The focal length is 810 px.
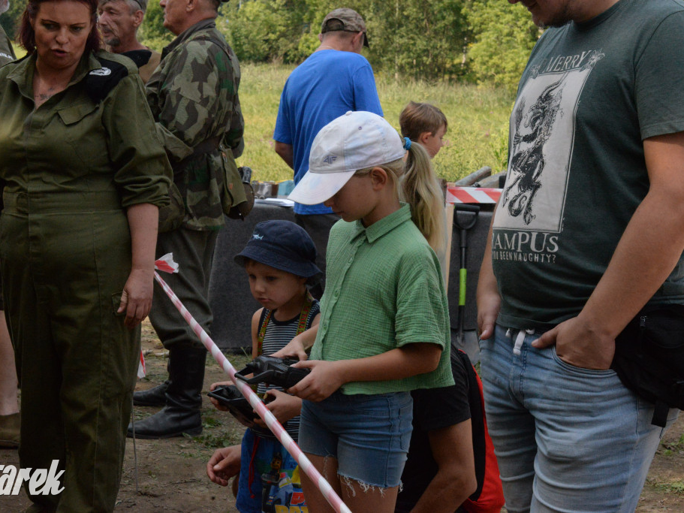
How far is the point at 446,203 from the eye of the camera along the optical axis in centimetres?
623

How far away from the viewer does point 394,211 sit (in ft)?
7.71

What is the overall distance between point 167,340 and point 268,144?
16.1 m

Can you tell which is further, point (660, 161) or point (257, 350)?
point (257, 350)

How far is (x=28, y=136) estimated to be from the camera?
9.15ft

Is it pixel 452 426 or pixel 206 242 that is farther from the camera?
pixel 206 242

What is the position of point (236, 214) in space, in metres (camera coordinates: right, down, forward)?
(-0.60, -0.24, 4.58)

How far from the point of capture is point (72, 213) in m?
2.82

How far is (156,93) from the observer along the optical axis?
4133 mm

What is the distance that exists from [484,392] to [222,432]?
9.11 ft

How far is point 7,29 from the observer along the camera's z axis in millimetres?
4616

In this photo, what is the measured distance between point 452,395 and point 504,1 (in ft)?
119

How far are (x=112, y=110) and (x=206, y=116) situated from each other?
49.4 inches

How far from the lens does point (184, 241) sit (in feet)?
14.3

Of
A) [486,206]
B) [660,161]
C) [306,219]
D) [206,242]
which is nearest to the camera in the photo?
[660,161]

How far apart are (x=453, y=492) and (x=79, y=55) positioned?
1963 mm

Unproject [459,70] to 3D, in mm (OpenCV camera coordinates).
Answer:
(6191, -9848, 42957)

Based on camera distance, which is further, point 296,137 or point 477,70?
point 477,70

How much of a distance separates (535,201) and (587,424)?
1.72ft

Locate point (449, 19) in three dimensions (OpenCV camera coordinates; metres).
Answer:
(5.51, -12.14, 41.69)

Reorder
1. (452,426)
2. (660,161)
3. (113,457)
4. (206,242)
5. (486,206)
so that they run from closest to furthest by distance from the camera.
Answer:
(660,161) → (452,426) → (113,457) → (206,242) → (486,206)

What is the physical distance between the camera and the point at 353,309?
2.26 meters

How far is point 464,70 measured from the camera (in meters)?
42.8
